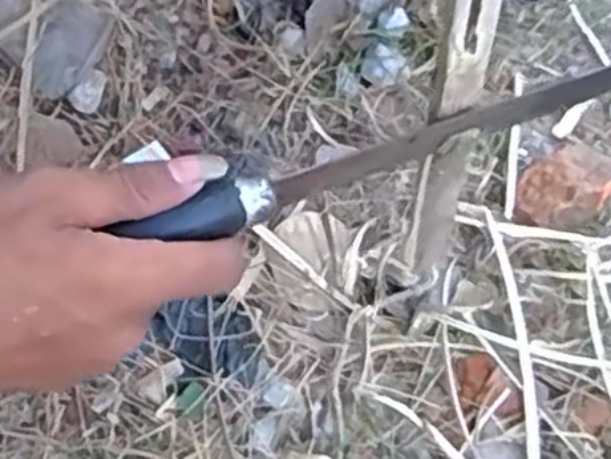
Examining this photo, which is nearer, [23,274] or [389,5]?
[23,274]

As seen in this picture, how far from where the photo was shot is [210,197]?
331mm

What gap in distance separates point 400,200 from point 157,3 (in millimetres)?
197

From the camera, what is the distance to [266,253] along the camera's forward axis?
18.35 inches

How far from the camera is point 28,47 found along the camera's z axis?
505mm

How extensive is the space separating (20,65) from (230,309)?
0.19m

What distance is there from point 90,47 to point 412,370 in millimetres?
259

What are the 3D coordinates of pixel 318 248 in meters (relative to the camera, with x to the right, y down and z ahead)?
(0.007, 0.010, 0.473)

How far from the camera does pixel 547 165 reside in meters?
0.50

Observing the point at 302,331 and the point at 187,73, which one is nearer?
the point at 302,331

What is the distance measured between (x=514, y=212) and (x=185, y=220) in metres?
0.24

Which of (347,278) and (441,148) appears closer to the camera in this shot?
(441,148)

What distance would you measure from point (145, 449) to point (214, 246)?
14.3 centimetres

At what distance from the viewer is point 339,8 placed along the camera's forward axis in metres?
0.53

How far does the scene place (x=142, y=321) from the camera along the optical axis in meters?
0.32

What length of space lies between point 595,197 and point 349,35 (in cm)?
16.4

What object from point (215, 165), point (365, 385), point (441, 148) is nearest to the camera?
point (215, 165)

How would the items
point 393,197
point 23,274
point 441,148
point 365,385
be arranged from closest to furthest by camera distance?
1. point 23,274
2. point 441,148
3. point 365,385
4. point 393,197

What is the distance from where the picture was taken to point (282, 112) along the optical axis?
1.664ft

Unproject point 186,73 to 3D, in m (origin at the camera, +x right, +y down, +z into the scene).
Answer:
(-0.071, -0.092, 0.524)

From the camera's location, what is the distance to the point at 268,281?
465 millimetres

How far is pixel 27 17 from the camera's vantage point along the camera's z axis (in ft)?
1.67

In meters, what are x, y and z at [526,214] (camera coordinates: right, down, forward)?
(0.122, -0.008, 0.498)
